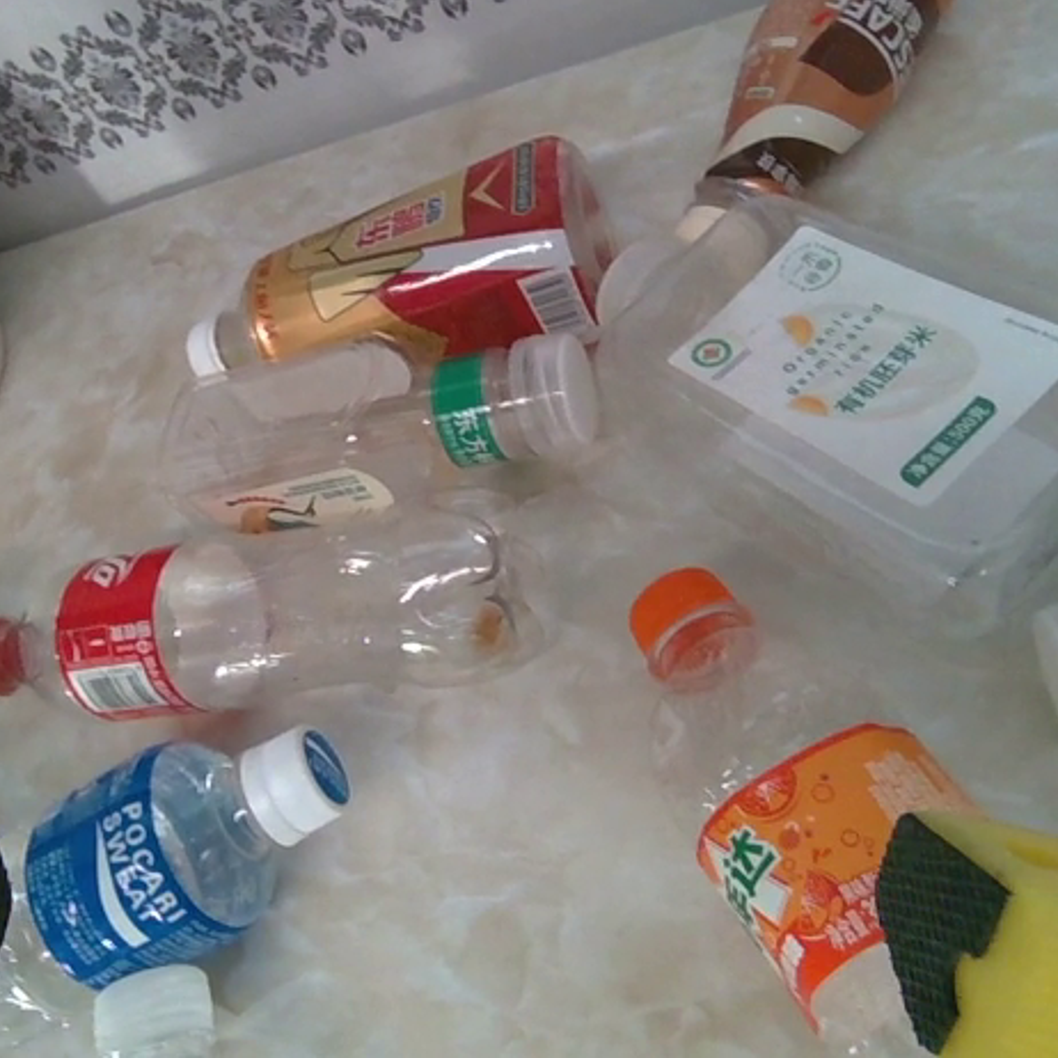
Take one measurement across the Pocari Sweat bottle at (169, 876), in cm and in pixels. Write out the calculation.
Actual size ≈ 5.9 cm
Endpoints: (105, 774), (214, 947)
Apparent size = √((214 - 105)² + (947 - 774)²) = 204 px
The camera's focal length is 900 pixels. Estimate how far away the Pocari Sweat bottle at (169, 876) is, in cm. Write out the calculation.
Distance from the camera = focal length · actual size / apparent size = 900 · 5.9 / 204 = 26.0 cm
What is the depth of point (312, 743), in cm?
27.1
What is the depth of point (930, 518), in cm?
20.8
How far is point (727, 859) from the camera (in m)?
0.198
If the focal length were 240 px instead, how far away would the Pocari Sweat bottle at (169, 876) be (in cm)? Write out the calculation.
Distance from the camera = focal length · actual size / apparent size = 240 · 5.9 / 204 = 6.9 cm
